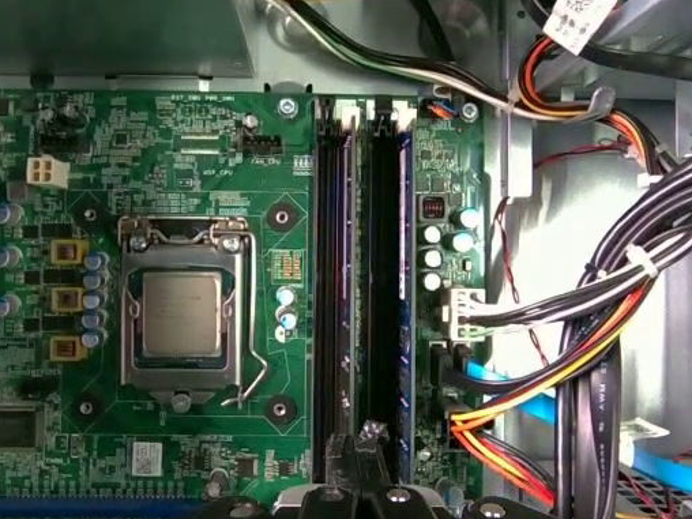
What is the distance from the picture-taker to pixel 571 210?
0.778ft

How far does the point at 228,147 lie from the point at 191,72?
1.40 inches

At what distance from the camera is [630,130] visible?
7.55 inches

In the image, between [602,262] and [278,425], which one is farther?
[278,425]

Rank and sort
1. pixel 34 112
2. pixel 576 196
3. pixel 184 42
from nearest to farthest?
pixel 184 42
pixel 34 112
pixel 576 196

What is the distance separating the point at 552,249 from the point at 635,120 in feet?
0.207

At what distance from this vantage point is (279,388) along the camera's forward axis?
0.692 feet

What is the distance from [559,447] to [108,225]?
0.178 meters

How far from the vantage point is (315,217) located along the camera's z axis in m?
0.210

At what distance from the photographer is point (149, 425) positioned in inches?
8.16

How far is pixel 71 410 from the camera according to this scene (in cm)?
20.5

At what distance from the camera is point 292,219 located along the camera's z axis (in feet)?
0.695

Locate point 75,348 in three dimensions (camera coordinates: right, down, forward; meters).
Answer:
(-0.102, 0.033, 0.198)

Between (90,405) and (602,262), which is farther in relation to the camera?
(90,405)

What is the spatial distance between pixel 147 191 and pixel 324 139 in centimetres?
7.2

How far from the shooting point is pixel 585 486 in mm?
162

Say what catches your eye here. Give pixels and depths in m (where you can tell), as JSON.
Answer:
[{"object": "green board", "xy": [25, 98], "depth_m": 0.202}, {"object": "processor", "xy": [180, 316], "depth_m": 0.203}, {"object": "cables", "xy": [595, 364]}]

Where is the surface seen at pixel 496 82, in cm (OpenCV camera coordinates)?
(6.3, -7.5, 22.8)
